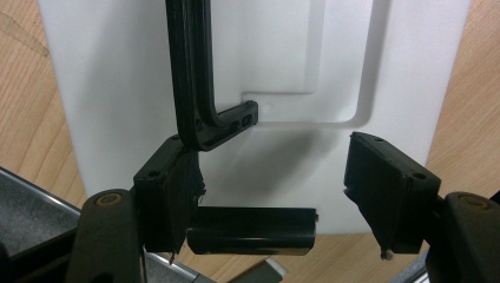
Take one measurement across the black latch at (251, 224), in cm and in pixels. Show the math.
Real span ≈ 2.5 cm
Endpoints: (251, 207), (251, 253)
Span in pixels = 253 - 207 = 46 px
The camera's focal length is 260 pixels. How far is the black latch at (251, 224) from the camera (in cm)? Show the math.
Distance from the camera = focal length * real span / span in pixels = 260 * 2.5 / 46 = 14.1 cm
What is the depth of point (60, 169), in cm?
15.9
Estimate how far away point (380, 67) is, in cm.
11.3
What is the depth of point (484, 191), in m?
0.159
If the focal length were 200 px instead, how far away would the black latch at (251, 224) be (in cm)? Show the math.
Distance from the camera = focal length * real span / span in pixels = 200 * 2.5 / 46 = 10.9 cm
